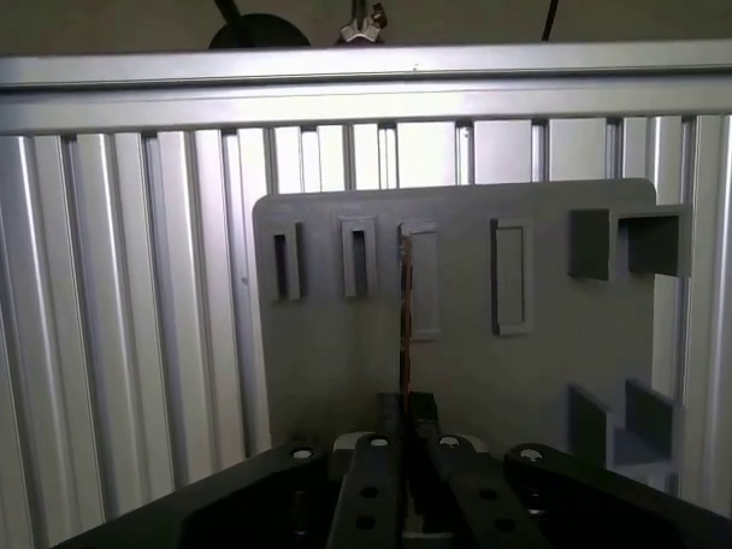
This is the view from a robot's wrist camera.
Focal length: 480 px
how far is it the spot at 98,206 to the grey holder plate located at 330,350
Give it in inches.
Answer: Around 5.5 in, point to point.
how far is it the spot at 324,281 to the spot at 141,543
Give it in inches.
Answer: Around 6.5 in, point to point.
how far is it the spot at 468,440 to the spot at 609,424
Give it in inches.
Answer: Around 4.9 in, point to point.
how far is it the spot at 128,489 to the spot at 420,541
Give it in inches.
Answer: Around 9.0 in, point to point.
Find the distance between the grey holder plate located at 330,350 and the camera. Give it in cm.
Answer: Maybe 24.4 cm.
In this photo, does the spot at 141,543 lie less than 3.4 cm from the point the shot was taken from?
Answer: No.
